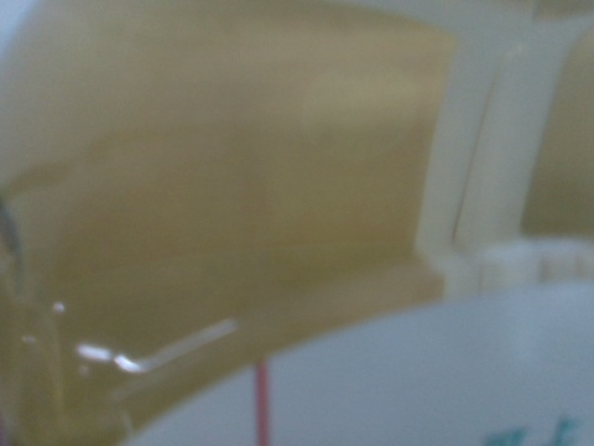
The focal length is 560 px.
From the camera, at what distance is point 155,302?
0.173 metres

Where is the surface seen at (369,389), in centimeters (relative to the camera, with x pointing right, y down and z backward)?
(2.4, 5.5, -18.5)

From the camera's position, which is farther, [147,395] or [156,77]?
[156,77]

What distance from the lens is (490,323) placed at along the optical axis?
0.216 metres

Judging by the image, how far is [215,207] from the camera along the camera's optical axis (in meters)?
0.212

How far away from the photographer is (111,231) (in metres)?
0.185

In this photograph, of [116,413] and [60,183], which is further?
[60,183]

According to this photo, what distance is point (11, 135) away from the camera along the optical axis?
19.3 centimetres

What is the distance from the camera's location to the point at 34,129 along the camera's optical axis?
0.637 ft

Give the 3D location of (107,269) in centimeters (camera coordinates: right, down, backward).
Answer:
(-5.9, 1.4, -17.4)

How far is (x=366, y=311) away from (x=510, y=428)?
11.3 cm

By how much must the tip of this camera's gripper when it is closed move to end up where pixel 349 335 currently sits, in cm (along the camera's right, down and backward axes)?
(1.3, 0.8, -7.3)

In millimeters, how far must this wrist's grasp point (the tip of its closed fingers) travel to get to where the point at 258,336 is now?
61

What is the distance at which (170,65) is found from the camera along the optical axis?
208mm

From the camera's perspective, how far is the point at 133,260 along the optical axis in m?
0.180

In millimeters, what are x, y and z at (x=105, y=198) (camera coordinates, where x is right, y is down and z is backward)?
(-65, -8, -191)

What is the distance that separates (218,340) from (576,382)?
0.125 meters

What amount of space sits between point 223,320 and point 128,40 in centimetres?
10.9

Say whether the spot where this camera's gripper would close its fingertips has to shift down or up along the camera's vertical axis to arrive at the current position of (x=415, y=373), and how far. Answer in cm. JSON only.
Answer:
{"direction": "down", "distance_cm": 2.0}

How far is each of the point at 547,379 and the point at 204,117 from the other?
0.159 meters

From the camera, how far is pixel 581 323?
0.701 ft

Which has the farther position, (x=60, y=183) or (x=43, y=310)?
(x=60, y=183)

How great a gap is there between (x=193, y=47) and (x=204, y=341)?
11.0 centimetres

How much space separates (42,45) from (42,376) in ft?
0.390

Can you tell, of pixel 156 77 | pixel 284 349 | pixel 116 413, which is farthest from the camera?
pixel 156 77

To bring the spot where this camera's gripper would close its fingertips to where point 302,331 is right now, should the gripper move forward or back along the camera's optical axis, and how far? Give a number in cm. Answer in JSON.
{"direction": "forward", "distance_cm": 6.8}

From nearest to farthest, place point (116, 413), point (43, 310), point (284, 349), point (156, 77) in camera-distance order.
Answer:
point (116, 413) < point (43, 310) < point (284, 349) < point (156, 77)
